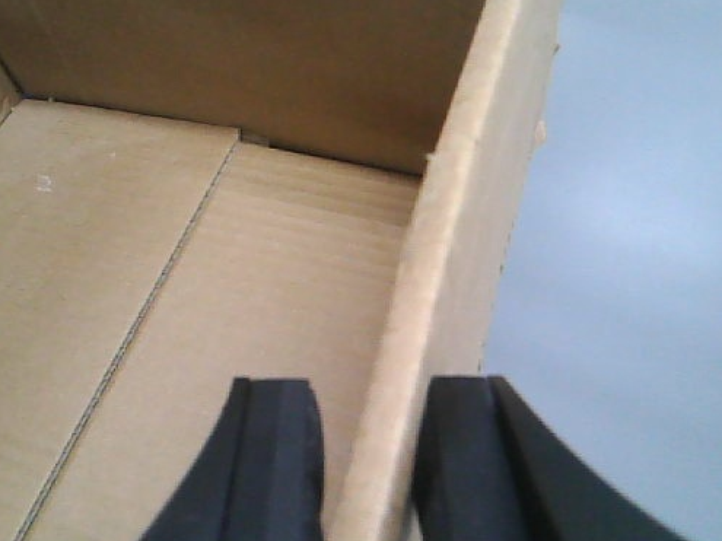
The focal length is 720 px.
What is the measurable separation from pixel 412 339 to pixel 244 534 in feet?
0.111

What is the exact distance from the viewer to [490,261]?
0.616ft

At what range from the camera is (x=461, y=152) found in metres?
0.113

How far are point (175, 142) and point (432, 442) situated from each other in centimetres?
31.3

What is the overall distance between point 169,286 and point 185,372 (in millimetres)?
44

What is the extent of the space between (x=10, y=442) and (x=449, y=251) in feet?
0.843

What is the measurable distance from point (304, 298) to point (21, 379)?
0.410ft

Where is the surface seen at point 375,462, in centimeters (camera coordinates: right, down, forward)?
(0.2, 2.3, 8.9)

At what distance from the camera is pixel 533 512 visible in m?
0.080

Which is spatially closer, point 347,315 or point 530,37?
point 530,37

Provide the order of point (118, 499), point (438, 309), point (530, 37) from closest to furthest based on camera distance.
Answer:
point (438, 309)
point (530, 37)
point (118, 499)

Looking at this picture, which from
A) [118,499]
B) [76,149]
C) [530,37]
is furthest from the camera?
[76,149]

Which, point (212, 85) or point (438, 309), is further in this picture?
point (212, 85)

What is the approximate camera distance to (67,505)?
0.289 m

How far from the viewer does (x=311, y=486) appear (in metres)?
0.090

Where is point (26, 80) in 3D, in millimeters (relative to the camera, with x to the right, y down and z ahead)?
(-179, -102, 384)

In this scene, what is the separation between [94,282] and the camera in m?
0.335

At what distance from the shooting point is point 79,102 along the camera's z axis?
39.4cm

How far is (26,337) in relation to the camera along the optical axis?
1.057 feet

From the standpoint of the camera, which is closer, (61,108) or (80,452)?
(80,452)

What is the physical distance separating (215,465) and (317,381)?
0.213 metres

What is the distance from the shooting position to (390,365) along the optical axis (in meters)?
0.096

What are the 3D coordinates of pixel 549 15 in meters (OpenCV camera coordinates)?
(0.051, -0.069, 0.190)
